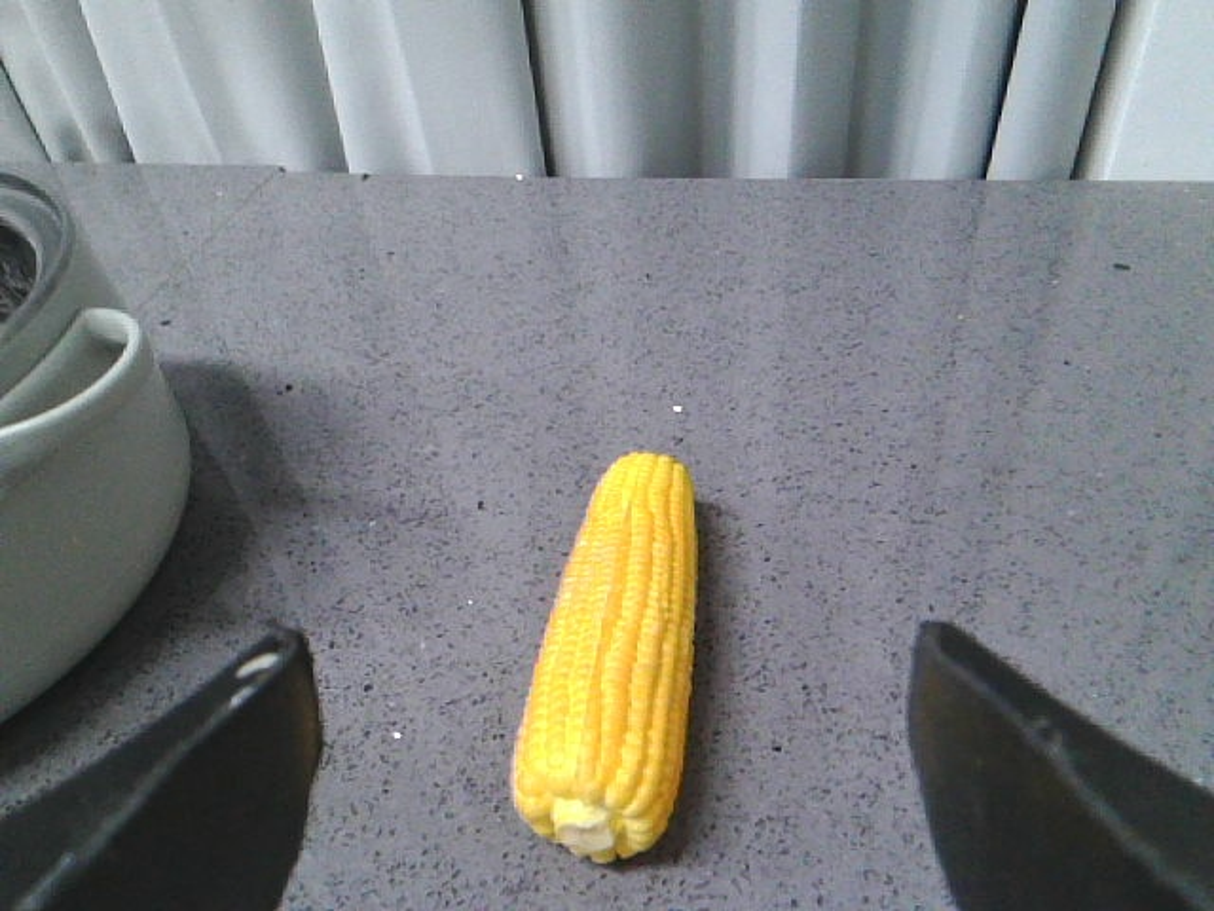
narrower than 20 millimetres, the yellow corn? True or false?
False.
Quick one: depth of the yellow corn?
273 millimetres.
